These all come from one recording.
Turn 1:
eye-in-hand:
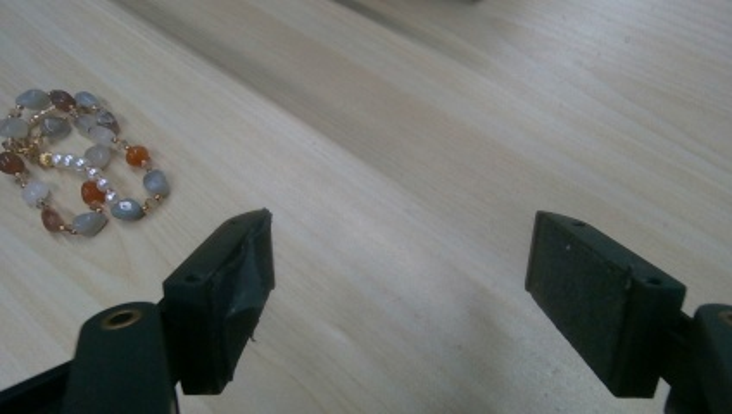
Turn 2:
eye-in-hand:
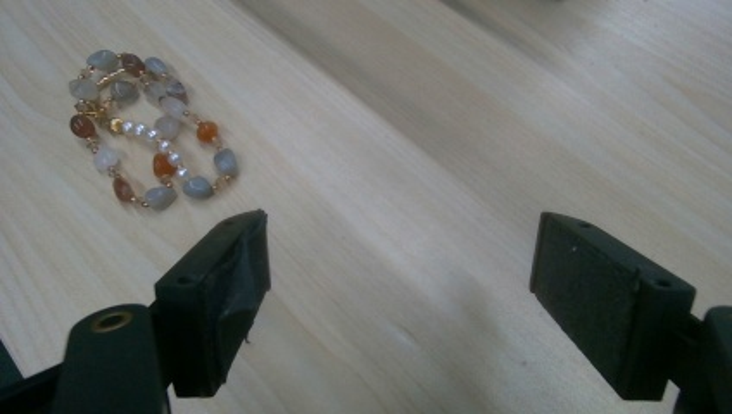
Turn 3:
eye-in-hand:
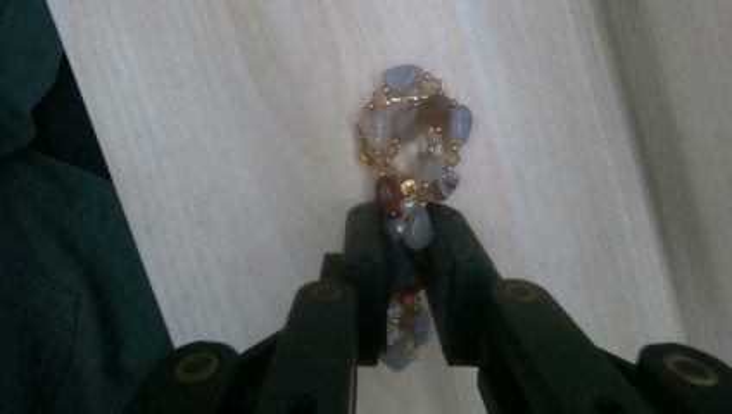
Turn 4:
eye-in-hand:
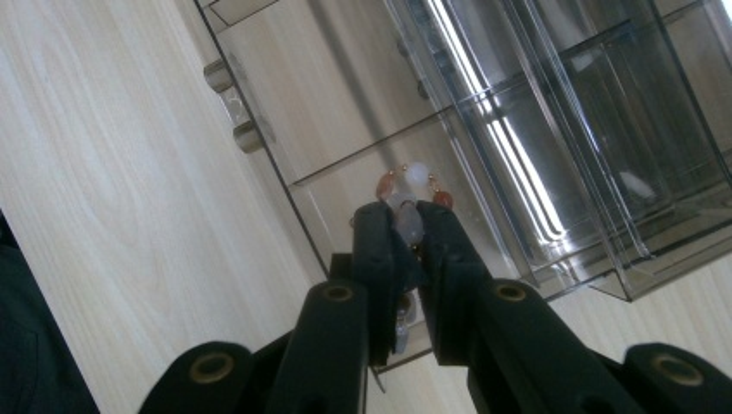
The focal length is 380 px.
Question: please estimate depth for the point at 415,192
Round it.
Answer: 0.13 m.

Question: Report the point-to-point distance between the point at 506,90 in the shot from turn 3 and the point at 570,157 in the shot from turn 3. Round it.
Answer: 0.03 m.

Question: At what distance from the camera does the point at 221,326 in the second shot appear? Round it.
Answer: 0.07 m.

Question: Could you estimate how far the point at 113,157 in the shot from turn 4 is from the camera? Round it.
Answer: 0.22 m.

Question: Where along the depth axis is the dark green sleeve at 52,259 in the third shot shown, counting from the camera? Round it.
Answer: 0.19 m.

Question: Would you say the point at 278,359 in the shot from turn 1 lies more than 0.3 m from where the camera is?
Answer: Nope.

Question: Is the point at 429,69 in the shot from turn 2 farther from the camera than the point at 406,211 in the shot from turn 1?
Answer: Yep.

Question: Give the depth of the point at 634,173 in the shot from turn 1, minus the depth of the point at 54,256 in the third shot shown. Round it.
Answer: -0.04 m.

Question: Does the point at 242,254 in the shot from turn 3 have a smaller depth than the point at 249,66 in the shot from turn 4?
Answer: Yep.

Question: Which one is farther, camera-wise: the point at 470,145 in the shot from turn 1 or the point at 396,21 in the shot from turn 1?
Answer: The point at 396,21 in the shot from turn 1.

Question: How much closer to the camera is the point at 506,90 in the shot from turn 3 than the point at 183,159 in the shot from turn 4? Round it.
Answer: 0.11 m.

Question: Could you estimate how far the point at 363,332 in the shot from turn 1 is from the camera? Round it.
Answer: 0.12 m.

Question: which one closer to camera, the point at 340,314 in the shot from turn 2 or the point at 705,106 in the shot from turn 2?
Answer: The point at 340,314 in the shot from turn 2.

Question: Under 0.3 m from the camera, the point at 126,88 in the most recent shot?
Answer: Yep.

